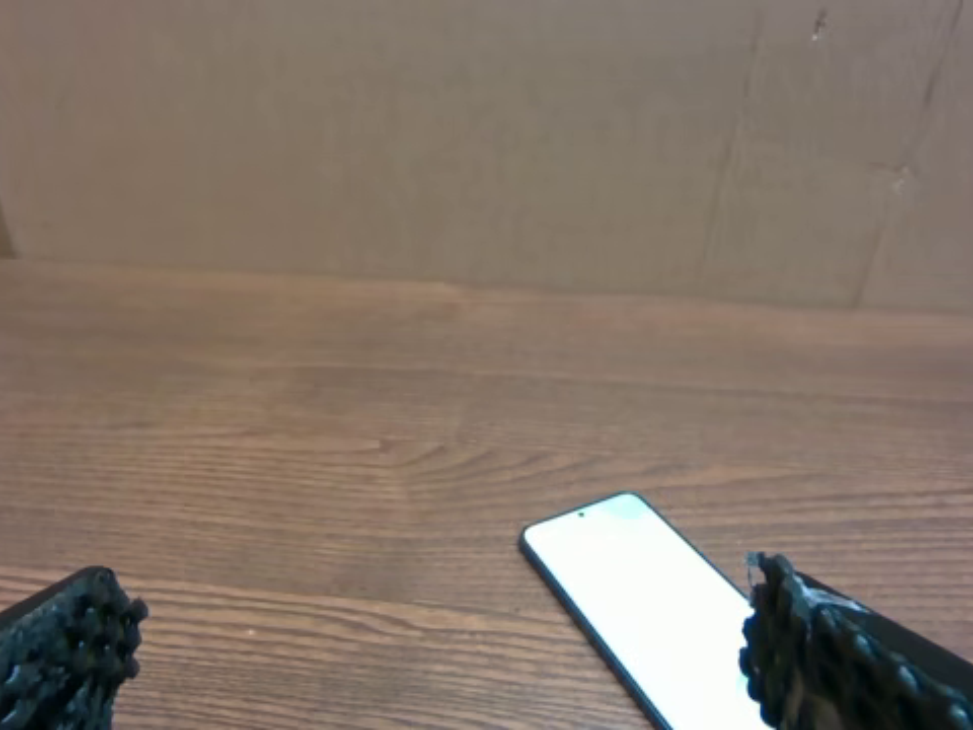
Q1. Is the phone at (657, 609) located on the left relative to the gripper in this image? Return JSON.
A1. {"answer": false}

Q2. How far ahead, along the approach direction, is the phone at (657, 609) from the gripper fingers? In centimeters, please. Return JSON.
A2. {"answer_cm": 15.0}

